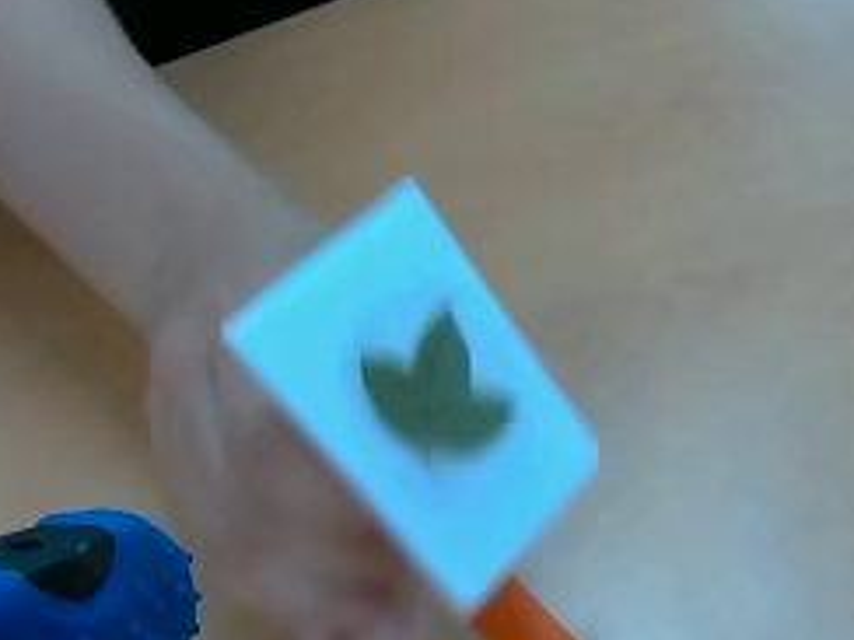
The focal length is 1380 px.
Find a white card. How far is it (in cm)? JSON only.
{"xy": [383, 340], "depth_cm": 33.0}
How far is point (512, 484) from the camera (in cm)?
35.6
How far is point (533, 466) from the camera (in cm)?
36.1
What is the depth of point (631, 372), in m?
0.472
